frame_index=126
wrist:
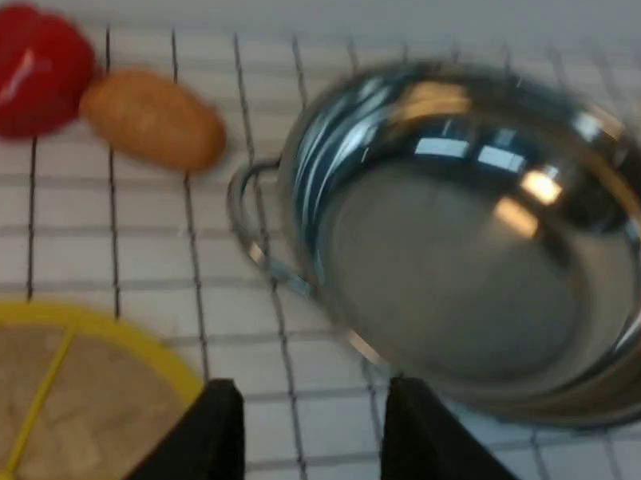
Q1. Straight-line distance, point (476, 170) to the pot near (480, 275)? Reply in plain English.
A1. The distance is about 84 millimeters.

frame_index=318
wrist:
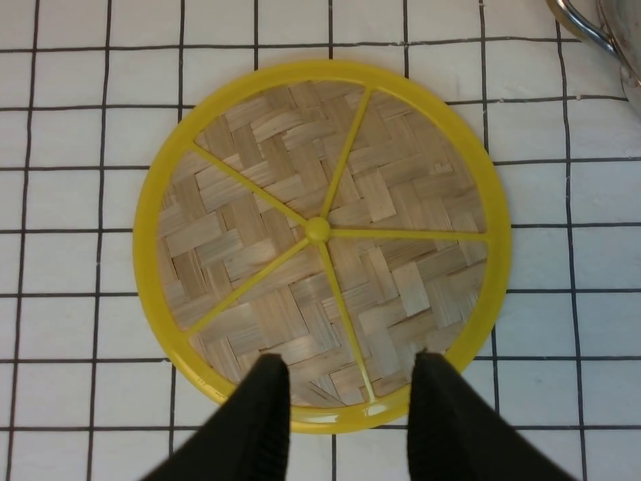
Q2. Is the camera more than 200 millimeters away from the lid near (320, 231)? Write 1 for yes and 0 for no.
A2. 1

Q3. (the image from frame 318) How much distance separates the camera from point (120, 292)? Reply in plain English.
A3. About 366 millimeters from the camera.

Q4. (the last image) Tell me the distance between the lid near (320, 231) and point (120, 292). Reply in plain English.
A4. Somewhere around 132 millimeters.

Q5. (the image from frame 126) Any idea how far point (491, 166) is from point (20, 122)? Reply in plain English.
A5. The distance is about 315 millimeters.

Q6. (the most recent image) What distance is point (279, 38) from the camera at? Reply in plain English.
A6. I'd estimate 385 millimeters.

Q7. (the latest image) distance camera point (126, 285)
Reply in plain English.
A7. It's roughly 366 millimeters from the lens.

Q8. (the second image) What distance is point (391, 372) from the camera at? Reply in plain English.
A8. Point (391, 372) sits about 327 millimeters away.

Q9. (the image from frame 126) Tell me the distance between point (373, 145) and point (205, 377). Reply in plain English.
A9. Around 195 millimeters.

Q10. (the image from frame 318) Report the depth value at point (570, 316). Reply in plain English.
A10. About 351 millimeters.

